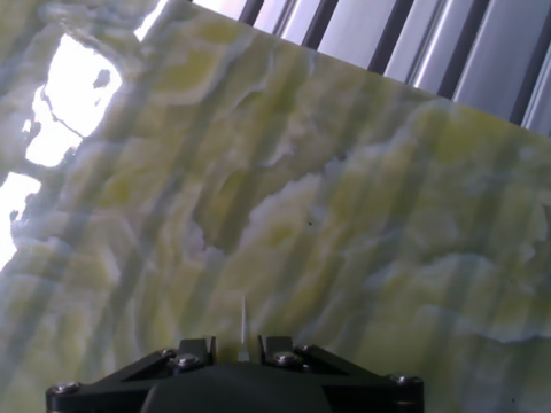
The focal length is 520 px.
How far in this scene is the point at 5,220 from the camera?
0.927 feet

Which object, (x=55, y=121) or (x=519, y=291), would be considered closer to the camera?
(x=519, y=291)

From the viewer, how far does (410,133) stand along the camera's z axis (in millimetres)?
286

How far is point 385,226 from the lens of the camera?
0.278 m

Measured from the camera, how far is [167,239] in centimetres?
27.9

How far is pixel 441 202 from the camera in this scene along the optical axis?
0.279 metres

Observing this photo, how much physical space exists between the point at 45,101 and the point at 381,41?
19.6 cm

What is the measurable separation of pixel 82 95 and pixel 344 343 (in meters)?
0.201

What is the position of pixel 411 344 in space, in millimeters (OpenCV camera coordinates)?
(68, 70, 268)

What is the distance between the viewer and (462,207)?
27.9 centimetres

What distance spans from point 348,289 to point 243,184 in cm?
7.9

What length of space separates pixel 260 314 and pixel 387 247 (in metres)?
0.076

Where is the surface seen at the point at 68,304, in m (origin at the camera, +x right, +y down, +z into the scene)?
(-0.112, 0.053, 0.274)

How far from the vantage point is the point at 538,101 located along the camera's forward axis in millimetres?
290

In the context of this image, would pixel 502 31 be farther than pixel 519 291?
Yes

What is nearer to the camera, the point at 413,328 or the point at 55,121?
the point at 413,328

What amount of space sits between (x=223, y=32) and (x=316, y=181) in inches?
4.06

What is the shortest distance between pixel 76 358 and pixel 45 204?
86 millimetres

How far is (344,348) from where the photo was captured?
268 millimetres

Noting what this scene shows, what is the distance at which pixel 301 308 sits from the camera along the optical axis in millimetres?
272

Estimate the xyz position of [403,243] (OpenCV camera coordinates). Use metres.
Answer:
(0.067, 0.019, 0.276)
